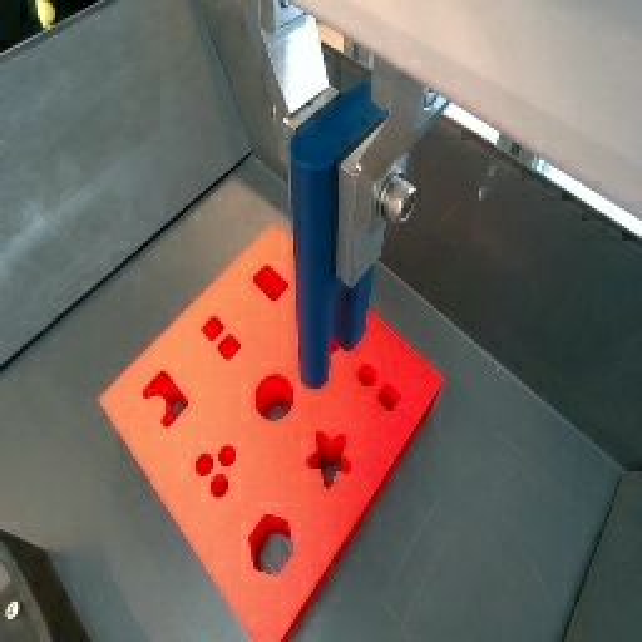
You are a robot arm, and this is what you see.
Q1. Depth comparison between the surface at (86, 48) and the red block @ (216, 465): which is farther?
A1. The surface at (86, 48).

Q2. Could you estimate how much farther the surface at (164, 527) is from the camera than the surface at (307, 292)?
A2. 21.0 cm.

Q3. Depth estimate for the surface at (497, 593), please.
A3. 33.1 cm.

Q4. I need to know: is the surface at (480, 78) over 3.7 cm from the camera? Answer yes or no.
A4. Yes.

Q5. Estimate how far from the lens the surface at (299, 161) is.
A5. 11.4 cm.

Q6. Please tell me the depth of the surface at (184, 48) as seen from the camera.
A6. 51.5 cm.

